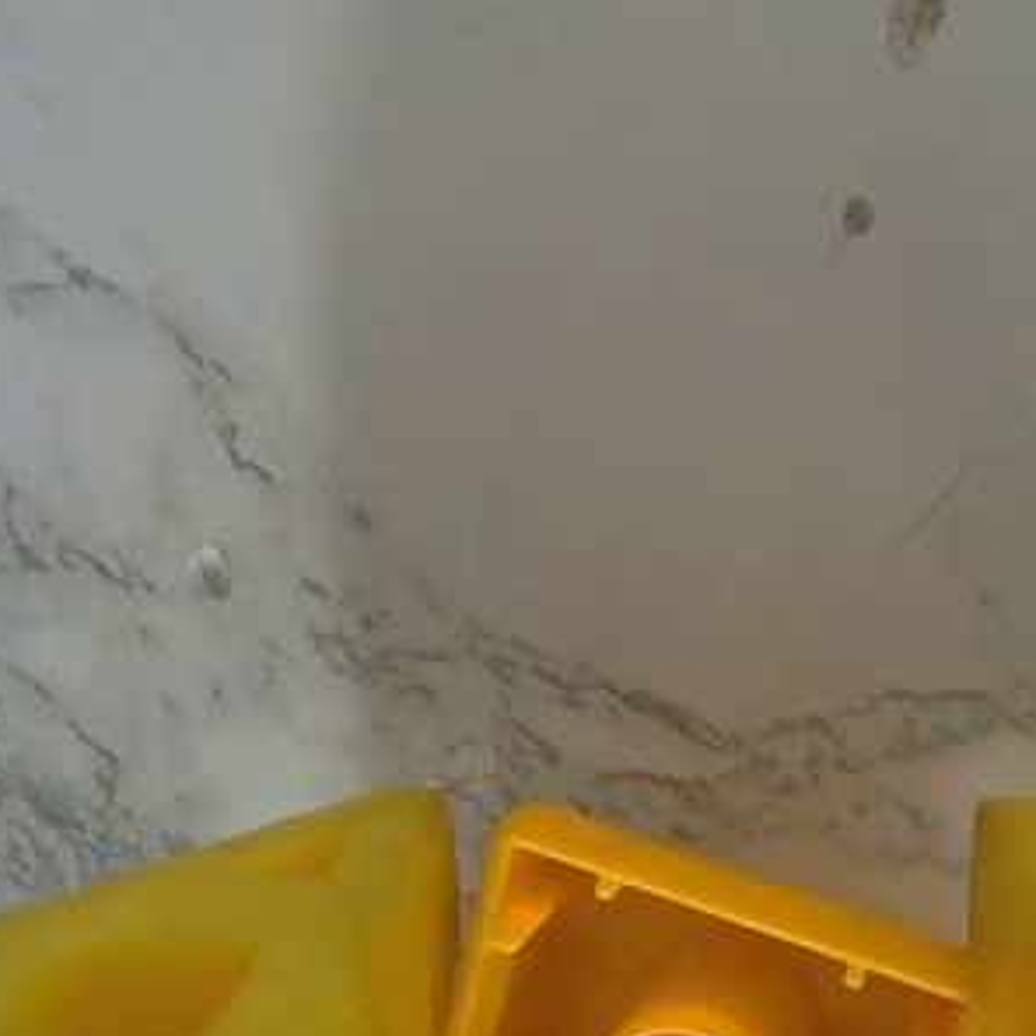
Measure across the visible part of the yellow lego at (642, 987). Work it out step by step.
Actual size: about 3.2 cm
Edges: (463, 987), (967, 987)
Size in pixels = 967 - 463 = 504 px
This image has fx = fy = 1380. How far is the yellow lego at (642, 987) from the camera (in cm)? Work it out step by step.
Distance from the camera = focal length * actual size / size in pixels = 1380 * 3.2 / 504 = 8.8 cm
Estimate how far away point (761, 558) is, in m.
0.106
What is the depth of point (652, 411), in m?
0.108
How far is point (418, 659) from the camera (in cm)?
11.2
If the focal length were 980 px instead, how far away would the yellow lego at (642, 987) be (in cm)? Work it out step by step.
Distance from the camera = focal length * actual size / size in pixels = 980 * 3.2 / 504 = 6.2 cm
